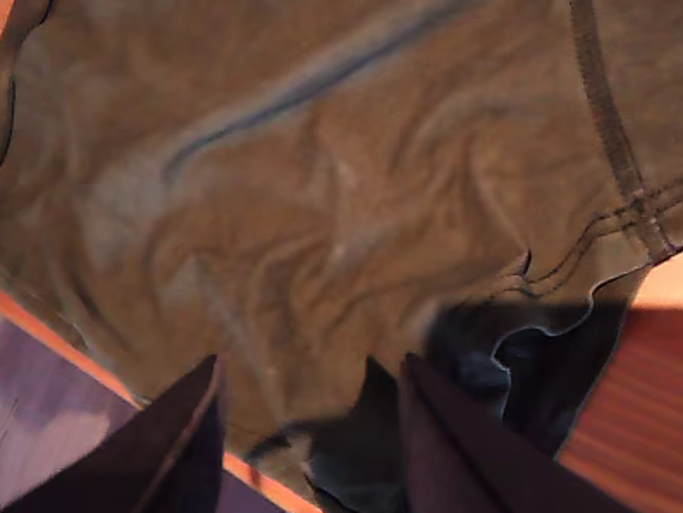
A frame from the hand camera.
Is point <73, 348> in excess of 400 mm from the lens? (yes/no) no
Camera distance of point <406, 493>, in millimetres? about 219 mm
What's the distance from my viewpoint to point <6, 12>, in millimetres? about 354 mm
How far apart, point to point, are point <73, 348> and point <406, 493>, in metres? about 0.148 m
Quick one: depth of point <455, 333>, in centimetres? about 22.2 cm
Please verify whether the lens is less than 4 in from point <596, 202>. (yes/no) no
